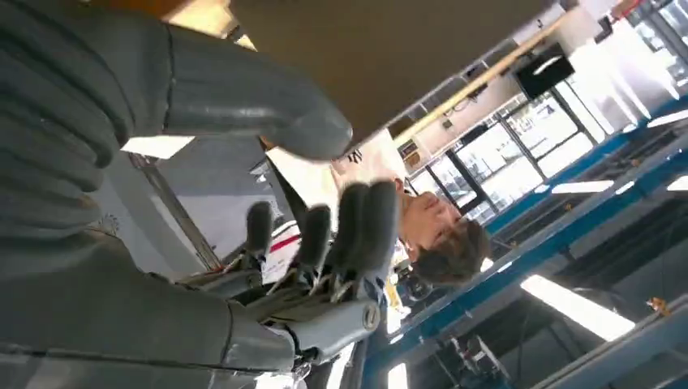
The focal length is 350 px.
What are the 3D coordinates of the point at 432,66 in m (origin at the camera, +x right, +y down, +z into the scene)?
(0.076, -0.112, 0.300)

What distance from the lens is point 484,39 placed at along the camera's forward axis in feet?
0.953

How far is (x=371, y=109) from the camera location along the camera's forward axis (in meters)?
0.308

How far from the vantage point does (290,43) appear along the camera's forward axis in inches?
13.89

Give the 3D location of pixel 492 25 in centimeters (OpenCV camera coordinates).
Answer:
(12.4, -14.4, 29.1)

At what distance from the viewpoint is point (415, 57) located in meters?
0.307

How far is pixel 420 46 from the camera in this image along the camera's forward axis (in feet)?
1.011

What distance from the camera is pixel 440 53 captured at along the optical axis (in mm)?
300

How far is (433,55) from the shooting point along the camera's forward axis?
302 millimetres

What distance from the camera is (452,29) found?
30.2 cm

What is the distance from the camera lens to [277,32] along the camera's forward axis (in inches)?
14.21
